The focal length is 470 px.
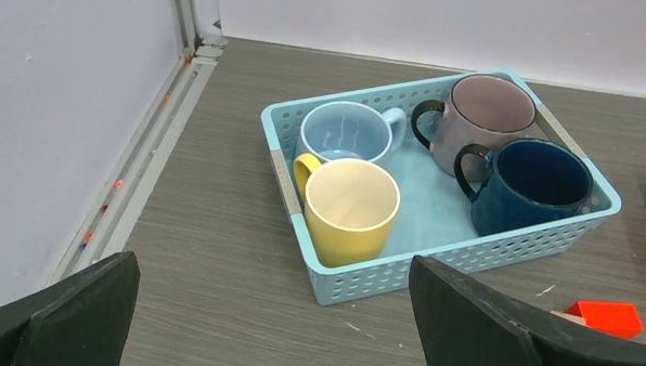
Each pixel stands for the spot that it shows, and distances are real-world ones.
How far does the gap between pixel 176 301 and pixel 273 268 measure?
0.332 ft

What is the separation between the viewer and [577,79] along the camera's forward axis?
0.698 metres

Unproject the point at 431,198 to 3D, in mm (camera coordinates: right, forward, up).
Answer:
(119, 535, -18)

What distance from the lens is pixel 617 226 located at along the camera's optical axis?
1.741 feet

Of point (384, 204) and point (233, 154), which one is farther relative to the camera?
point (233, 154)

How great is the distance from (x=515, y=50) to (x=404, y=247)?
0.362 metres

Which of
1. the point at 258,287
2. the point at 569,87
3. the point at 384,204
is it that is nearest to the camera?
the point at 384,204

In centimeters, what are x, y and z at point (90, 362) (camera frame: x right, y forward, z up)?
(-5.6, 10.6, -4.3)

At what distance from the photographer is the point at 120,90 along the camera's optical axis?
583 mm

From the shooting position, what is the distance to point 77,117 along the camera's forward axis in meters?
0.498

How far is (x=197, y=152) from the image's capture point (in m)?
0.562

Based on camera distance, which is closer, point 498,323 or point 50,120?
point 498,323

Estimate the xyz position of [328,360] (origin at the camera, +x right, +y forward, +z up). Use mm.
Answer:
(5, 414, -159)

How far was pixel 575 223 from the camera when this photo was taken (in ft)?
1.435

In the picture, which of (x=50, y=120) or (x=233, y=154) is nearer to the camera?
(x=50, y=120)

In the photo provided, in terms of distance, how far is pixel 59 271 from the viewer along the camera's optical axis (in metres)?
0.492

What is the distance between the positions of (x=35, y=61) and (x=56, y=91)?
4.4 centimetres

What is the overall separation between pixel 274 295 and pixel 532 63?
500 mm

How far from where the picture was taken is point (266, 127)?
476 millimetres

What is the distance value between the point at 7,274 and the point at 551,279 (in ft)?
1.762

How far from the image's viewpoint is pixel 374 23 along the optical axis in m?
0.685

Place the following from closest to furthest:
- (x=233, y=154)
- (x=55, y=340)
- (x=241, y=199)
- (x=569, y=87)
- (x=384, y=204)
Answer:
(x=55, y=340) < (x=384, y=204) < (x=241, y=199) < (x=233, y=154) < (x=569, y=87)

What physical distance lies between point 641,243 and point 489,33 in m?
0.326
